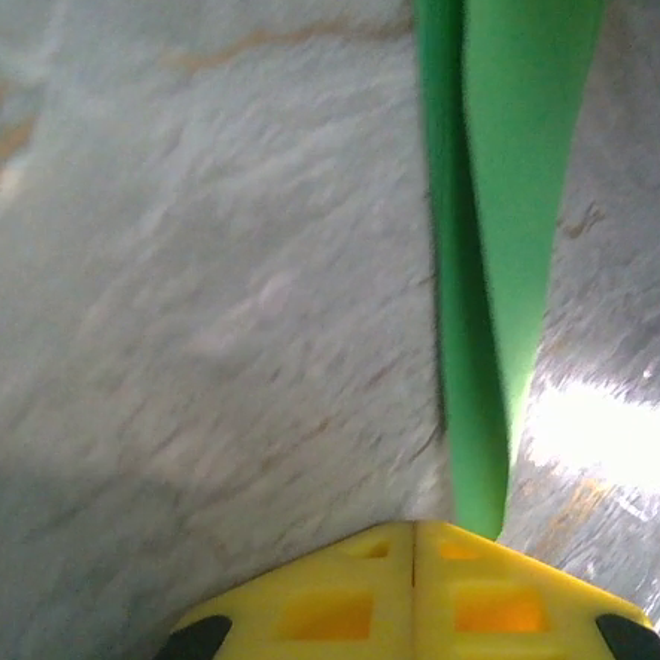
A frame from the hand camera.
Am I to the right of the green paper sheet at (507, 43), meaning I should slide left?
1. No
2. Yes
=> 1.
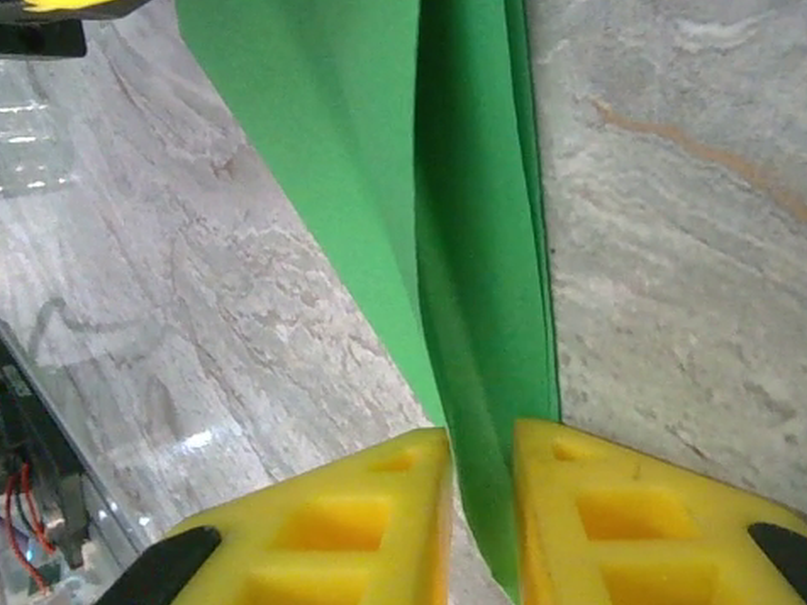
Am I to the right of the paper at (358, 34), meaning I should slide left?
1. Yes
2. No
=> 1.
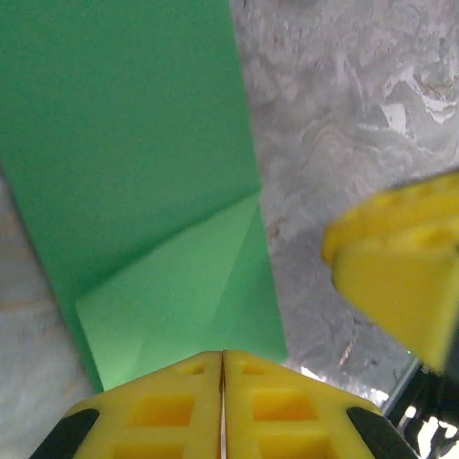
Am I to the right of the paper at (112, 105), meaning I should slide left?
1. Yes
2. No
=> 1.
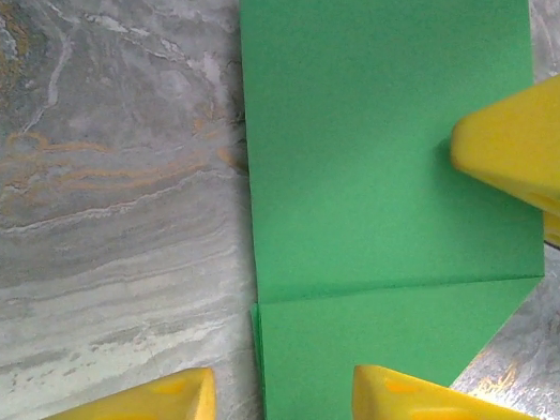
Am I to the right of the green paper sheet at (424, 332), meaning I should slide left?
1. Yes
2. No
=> 2.
